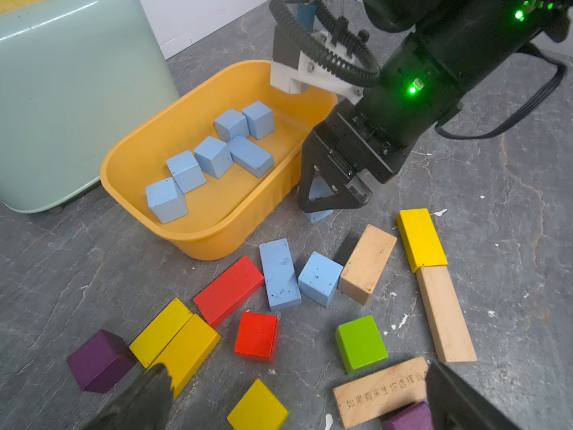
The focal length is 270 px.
Printed on a clear overhead transparency and flipped over, which side of the blue cube at (x=165, y=195) would the blue block at (x=274, y=251) show up on, right or left?
Left.
Which of the blue cube at (x=165, y=195) or the blue block at (x=274, y=251) would come nearer the other if slid leftward in the camera's view?
The blue block.
